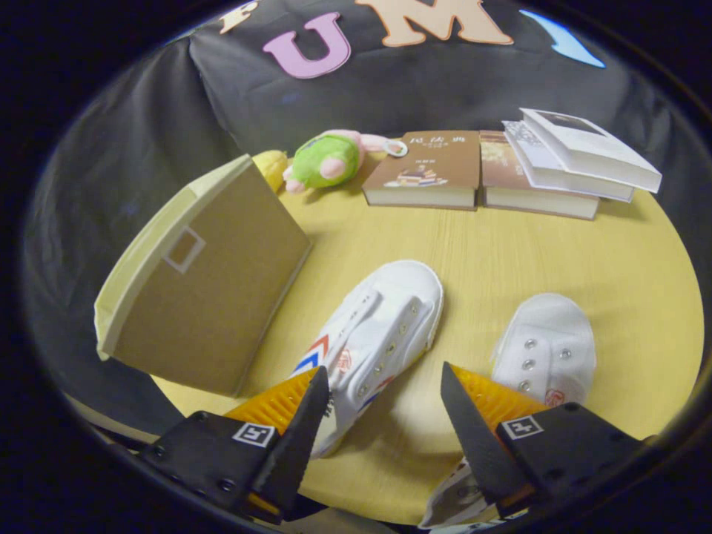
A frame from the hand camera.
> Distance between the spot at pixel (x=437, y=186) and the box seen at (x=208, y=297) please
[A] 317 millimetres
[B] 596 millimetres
[A] 317 millimetres
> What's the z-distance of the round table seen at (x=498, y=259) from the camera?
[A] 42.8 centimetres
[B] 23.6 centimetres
[B] 23.6 centimetres
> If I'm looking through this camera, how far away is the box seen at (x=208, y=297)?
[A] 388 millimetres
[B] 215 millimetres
[B] 215 millimetres
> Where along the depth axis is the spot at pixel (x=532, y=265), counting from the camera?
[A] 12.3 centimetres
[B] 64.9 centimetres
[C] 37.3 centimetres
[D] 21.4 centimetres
[D] 21.4 centimetres
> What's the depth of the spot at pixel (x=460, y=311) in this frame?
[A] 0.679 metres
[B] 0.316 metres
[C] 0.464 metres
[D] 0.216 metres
[D] 0.216 metres
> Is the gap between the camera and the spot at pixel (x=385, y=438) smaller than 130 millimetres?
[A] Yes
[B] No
[B] No
